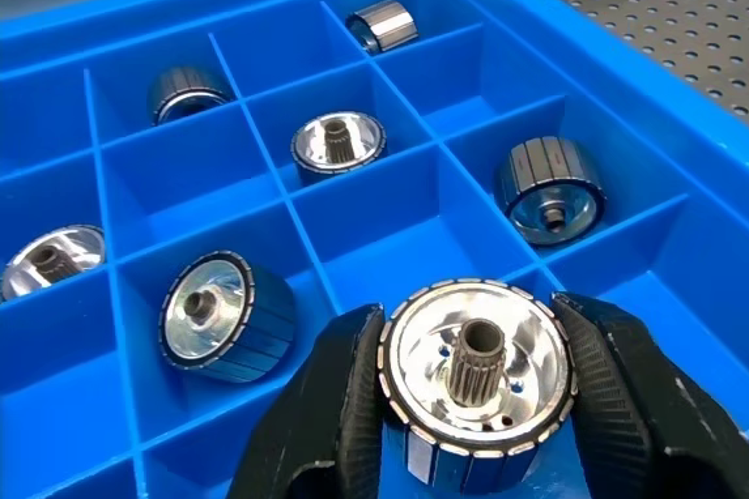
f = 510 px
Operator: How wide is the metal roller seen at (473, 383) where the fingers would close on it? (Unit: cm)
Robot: ~3.3 cm.
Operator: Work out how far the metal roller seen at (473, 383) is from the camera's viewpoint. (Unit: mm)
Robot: ~89 mm.
